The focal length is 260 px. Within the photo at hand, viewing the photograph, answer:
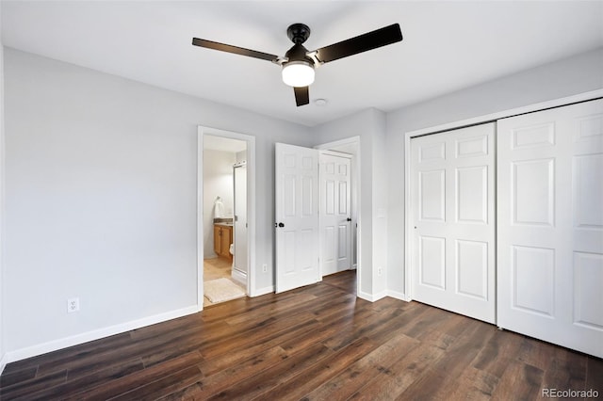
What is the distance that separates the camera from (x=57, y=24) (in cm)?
184

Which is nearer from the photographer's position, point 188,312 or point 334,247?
point 188,312

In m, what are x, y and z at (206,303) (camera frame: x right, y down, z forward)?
(-1.20, 1.31, 3.26)

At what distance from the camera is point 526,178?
2469mm

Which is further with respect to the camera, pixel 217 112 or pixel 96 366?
pixel 217 112

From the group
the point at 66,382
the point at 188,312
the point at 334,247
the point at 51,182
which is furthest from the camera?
the point at 334,247

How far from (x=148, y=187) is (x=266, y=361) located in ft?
6.76

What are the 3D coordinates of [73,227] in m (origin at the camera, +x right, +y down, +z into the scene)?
(-2.07, 0.24, 2.32)

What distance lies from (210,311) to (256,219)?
126 cm

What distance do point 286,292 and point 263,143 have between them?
7.07 ft

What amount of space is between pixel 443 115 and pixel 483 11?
1414 mm

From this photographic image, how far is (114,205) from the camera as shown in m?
2.52

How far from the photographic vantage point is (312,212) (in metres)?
4.01

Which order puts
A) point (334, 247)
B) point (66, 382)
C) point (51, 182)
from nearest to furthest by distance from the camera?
point (66, 382) < point (51, 182) < point (334, 247)

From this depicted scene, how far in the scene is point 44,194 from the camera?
7.23ft

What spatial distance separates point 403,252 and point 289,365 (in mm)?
2074

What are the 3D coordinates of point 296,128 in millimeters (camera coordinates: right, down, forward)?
(-82, -1143, 4066)

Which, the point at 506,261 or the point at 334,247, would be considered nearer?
the point at 506,261

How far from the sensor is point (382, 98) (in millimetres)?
3092

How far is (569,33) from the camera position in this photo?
1.92 metres

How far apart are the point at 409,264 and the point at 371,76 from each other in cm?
232

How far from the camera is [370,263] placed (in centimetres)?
339

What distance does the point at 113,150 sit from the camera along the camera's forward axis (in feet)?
8.27
